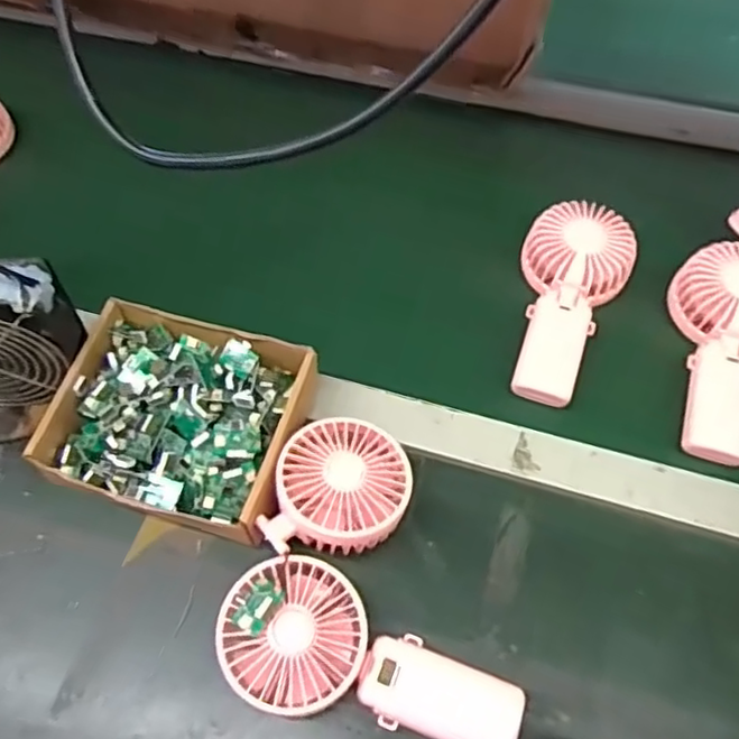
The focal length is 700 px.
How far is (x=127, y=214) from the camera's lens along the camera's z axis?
0.828 meters

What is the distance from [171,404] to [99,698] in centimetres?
19.1

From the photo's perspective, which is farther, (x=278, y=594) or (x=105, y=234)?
(x=105, y=234)

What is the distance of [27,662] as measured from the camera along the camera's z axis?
44.3 cm

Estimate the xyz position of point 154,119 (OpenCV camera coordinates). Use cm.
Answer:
(-25.5, -29.6, 81.6)

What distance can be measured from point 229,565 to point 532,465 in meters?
0.225

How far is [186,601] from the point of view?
1.510 feet

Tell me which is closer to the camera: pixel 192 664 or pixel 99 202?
pixel 192 664

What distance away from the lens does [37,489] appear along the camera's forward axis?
1.631 feet

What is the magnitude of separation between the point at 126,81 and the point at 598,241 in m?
0.544

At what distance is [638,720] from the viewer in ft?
1.431

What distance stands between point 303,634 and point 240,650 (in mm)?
38

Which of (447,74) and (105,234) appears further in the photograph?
(105,234)

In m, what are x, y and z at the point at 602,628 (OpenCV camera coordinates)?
(0.151, 0.168, 0.460)

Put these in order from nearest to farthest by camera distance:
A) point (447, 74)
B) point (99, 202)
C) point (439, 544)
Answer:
point (439, 544) < point (447, 74) < point (99, 202)

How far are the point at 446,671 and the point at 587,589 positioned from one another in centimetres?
11.6

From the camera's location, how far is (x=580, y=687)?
441mm

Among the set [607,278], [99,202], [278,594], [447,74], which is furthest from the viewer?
[99,202]

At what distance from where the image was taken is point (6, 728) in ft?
1.382

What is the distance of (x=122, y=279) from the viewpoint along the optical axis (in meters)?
0.856

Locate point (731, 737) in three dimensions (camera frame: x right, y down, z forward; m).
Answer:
(0.219, 0.222, 0.430)

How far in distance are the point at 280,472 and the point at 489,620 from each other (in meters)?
0.167

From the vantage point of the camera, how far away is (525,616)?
46.1 centimetres
